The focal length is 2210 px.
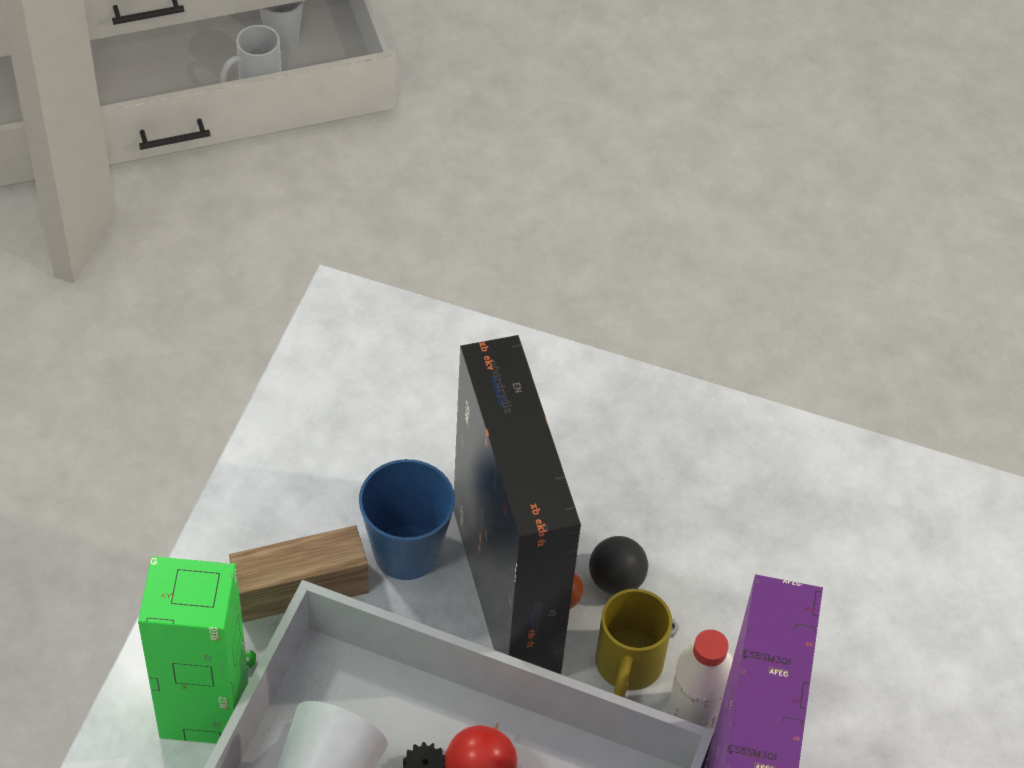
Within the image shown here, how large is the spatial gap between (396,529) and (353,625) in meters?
0.139

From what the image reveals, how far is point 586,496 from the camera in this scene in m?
2.187

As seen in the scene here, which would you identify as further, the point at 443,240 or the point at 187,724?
the point at 443,240

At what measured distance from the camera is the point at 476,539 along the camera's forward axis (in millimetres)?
2062

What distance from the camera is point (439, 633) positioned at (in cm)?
200.4

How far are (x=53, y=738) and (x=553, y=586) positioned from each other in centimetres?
118.5

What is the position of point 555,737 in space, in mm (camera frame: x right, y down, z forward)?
(40, 325, 2028)

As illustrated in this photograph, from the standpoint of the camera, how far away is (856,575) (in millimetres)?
2148

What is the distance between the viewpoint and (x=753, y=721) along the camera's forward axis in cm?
169.3

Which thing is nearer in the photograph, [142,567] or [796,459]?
[796,459]

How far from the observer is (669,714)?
196.7 centimetres

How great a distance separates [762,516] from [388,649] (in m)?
0.402

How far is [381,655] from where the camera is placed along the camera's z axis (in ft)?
6.789

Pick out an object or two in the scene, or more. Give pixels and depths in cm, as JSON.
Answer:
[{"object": "mug", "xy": [633, 640], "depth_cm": 209.0}, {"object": "cup", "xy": [406, 513], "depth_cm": 214.2}]

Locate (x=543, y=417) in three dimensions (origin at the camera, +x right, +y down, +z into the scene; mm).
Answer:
(27, 29, 1910)

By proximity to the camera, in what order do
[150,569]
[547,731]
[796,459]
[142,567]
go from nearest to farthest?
[150,569]
[547,731]
[796,459]
[142,567]

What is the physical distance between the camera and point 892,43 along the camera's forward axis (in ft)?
12.118

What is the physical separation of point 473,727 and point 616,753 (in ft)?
0.472
